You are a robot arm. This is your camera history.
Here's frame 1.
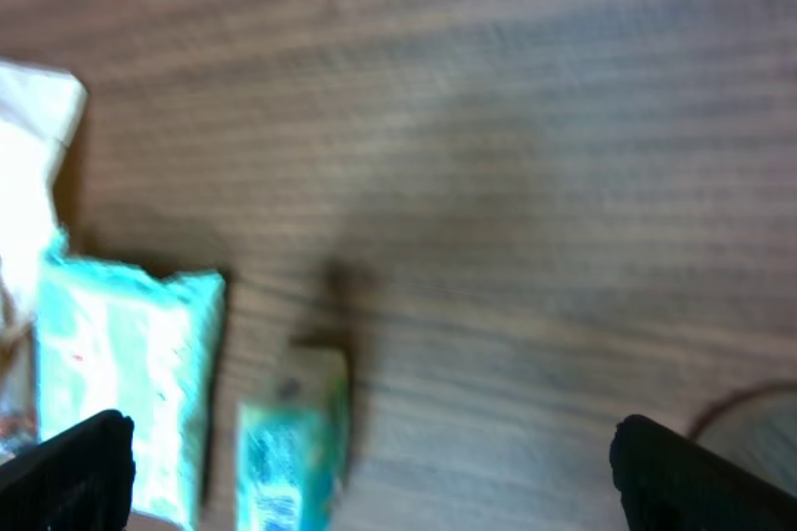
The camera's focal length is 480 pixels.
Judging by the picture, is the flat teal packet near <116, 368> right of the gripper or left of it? Left.
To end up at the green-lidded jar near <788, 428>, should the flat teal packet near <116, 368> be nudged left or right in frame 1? Right.
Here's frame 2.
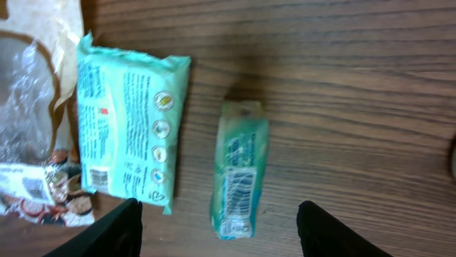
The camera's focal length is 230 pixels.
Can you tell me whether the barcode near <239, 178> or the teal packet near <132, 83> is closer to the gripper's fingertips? The barcode.
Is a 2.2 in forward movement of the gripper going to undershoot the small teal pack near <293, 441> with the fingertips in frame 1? No.
